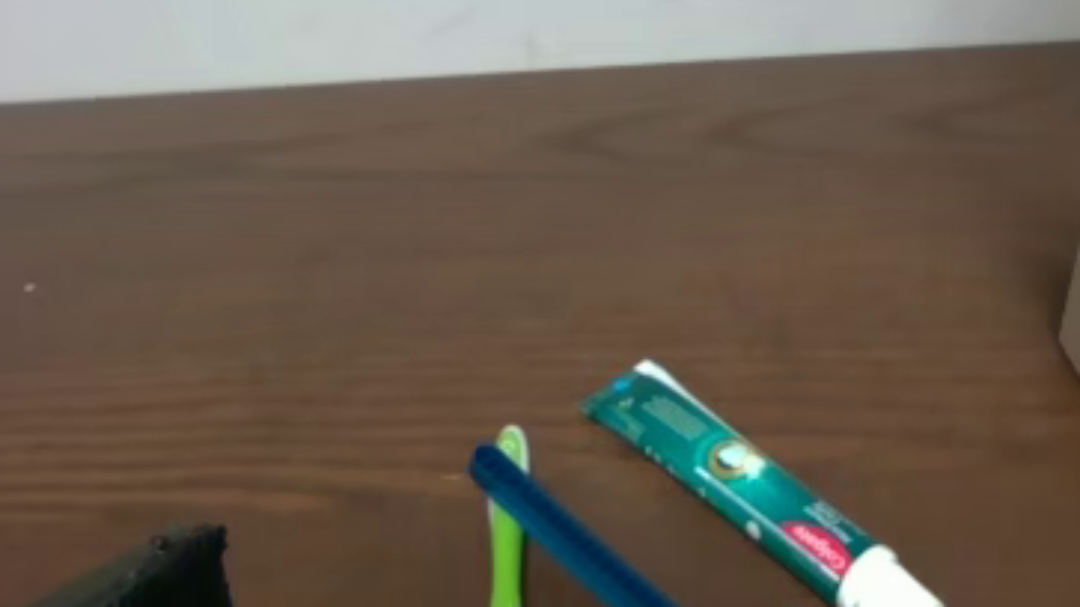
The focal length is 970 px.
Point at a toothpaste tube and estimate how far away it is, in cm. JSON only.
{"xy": [650, 412], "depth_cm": 32.9}
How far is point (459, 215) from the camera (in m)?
0.471
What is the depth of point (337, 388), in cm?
36.8
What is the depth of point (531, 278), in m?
0.424
